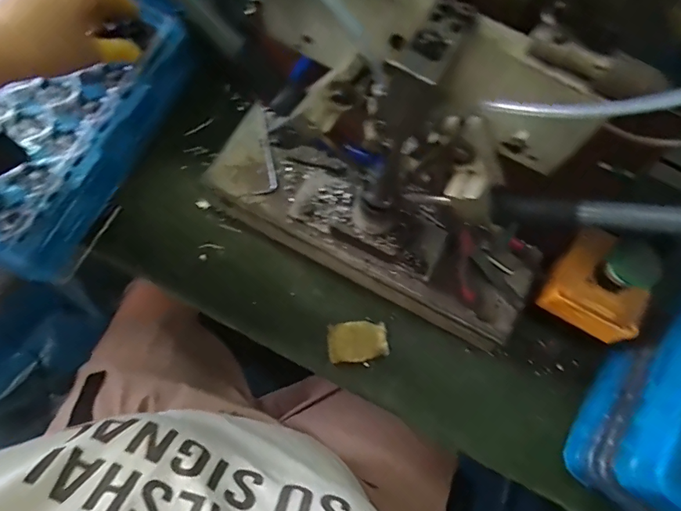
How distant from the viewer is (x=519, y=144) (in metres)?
0.226

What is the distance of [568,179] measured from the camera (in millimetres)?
315

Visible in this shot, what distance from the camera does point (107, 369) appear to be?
0.582m

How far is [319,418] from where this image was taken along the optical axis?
562 mm

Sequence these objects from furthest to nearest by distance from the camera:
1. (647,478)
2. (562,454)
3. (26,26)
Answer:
(562,454) → (26,26) → (647,478)

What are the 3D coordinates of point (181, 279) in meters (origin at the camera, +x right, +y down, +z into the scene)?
(-0.150, 0.023, 0.420)

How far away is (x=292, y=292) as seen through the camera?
41.0cm

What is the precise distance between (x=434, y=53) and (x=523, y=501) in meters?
0.608

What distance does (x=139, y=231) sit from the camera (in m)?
0.449

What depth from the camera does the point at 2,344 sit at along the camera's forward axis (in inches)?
25.07

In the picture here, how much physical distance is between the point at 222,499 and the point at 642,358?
340 millimetres

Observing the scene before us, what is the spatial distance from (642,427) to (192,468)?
30.8 cm

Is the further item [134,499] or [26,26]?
[26,26]

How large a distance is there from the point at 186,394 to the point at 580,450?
1.360ft

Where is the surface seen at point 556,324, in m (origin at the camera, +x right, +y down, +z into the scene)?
(0.200, 0.064, 0.414)

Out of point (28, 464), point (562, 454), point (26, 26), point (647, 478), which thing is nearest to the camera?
point (28, 464)

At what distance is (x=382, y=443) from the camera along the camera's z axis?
19.80 inches

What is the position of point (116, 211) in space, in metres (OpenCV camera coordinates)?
(-0.214, -0.043, 0.426)

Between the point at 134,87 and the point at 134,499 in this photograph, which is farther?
the point at 134,87

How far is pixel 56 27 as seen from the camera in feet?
1.208

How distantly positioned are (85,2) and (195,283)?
0.254 m

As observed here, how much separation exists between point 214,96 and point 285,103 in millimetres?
221

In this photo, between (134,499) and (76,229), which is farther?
(76,229)
